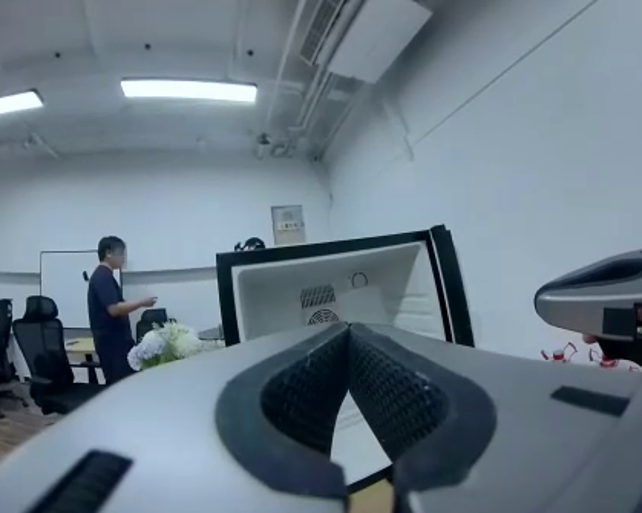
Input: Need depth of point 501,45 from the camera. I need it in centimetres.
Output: 85.1 centimetres
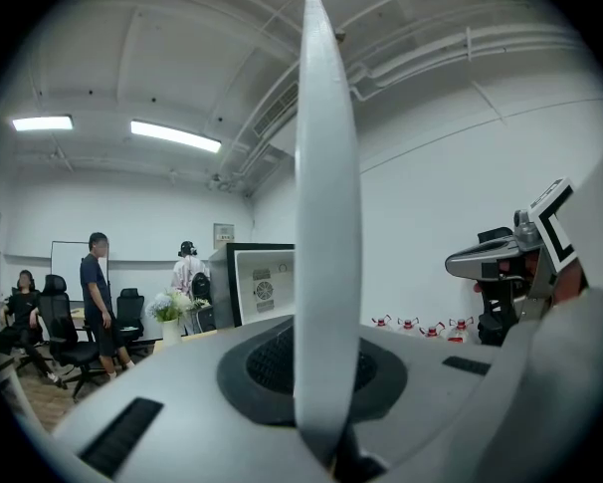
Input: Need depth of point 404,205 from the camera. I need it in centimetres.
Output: 136.9 centimetres
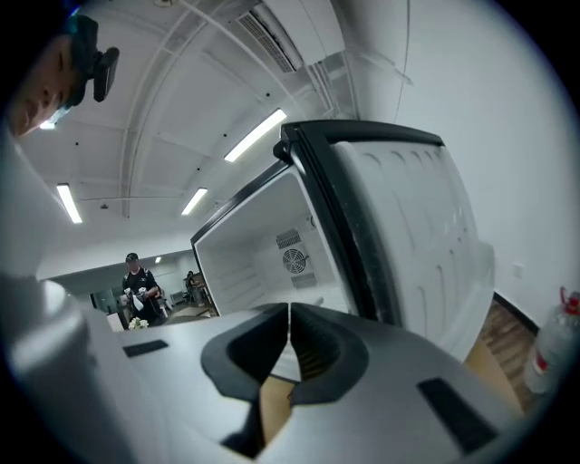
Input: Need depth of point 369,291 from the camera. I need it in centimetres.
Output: 10.8 centimetres
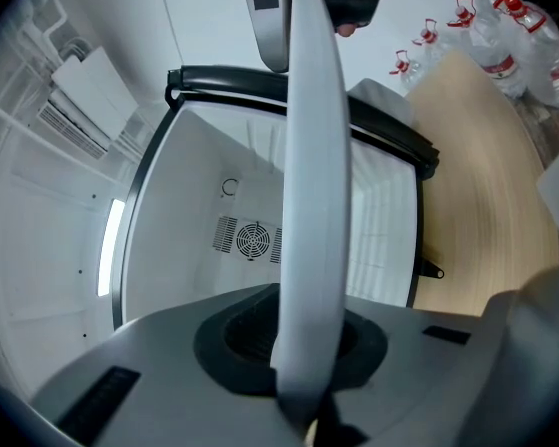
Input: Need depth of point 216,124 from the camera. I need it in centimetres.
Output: 21.2 centimetres
